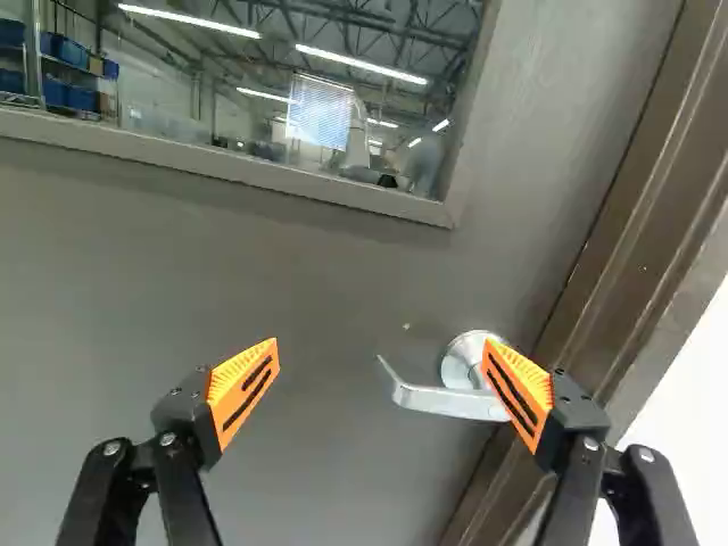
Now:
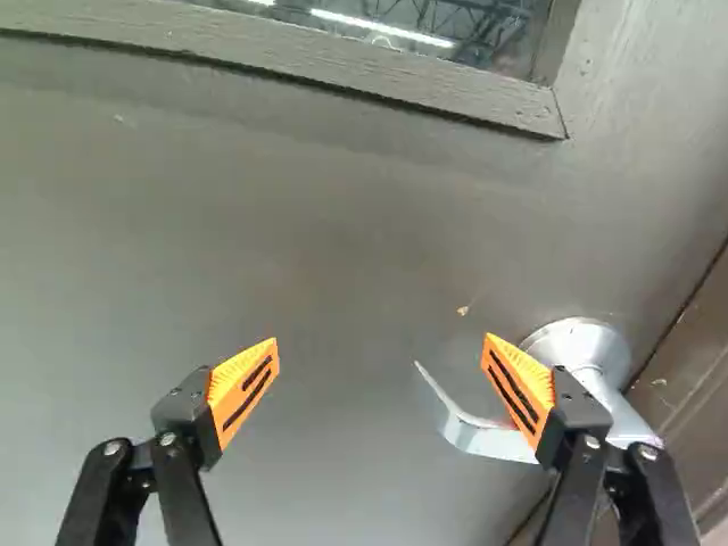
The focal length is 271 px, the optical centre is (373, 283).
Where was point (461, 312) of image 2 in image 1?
[405, 327]
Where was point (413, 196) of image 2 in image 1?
[366, 257]
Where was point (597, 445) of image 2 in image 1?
on the gripper
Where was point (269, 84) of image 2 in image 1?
[278, 195]
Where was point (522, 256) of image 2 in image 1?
[436, 293]
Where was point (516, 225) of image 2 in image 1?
[431, 275]
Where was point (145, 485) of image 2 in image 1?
on the gripper
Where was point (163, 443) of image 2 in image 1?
on the gripper
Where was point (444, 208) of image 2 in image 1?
[385, 265]
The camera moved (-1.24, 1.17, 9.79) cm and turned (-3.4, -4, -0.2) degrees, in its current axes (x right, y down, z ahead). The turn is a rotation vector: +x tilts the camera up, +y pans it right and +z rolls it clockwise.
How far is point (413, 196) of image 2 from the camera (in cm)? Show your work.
Match in image 1: (366, 257)
Lens distortion: small
Without the rotation = (366, 257) rotated by (3.4, 4, 0.2) degrees = (385, 241)
Parallax in y = 241 - 196 = 45 px
Pixels from centre = 241 - 283 = -42 px
Depth = (focal length · move down - pixels from centre · move ahead) / parallax = (271 · 1.17 - (-42) · 9.79) / 45 = (317.07 - (-411.18)) / 45 = 728.25 / 45 = 16.2 cm
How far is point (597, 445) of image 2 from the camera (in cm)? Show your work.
Match in image 1: it moves with the camera, so can't triangulate
Depth by eye ≈ 10.4 cm
